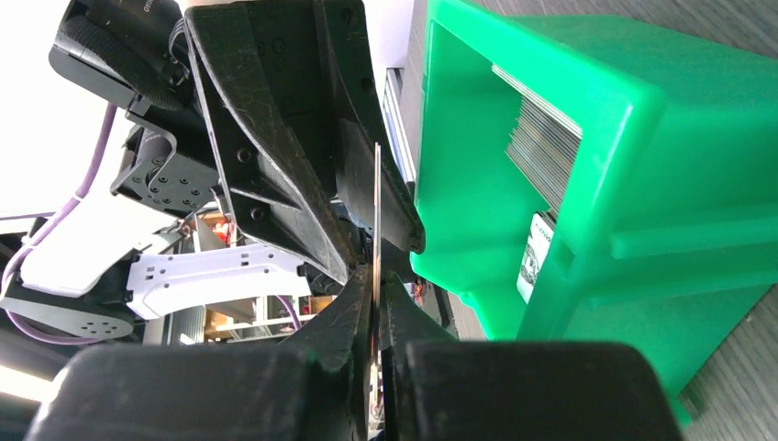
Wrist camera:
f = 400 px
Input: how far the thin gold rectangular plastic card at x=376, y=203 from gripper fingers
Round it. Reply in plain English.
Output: The Euclidean distance from the gripper fingertips to the thin gold rectangular plastic card at x=376, y=203 is 3cm.
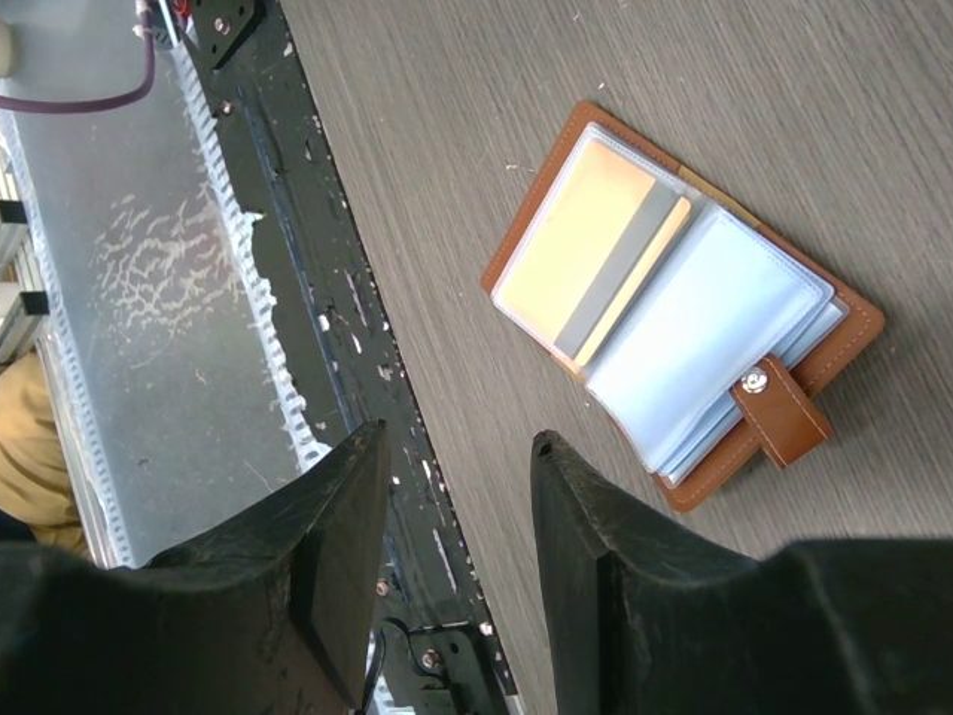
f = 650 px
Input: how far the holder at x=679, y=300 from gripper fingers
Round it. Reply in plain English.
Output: The Euclidean distance from the gripper fingertips to the holder at x=679, y=300 is 15cm.
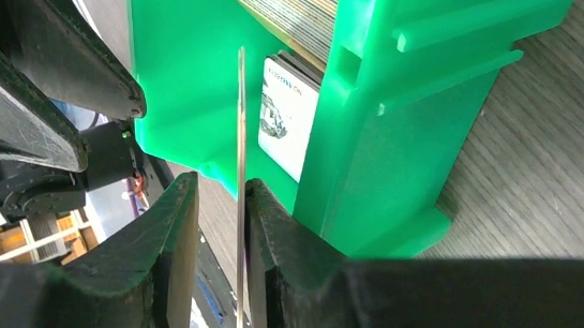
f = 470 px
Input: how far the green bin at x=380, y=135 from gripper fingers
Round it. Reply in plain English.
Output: The Euclidean distance from the gripper fingertips to the green bin at x=380, y=135 is 6cm.
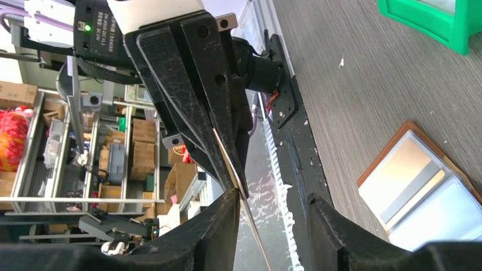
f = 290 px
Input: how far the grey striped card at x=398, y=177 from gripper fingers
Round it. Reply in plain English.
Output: The Euclidean distance from the gripper fingertips to the grey striped card at x=398, y=177 is 20cm.
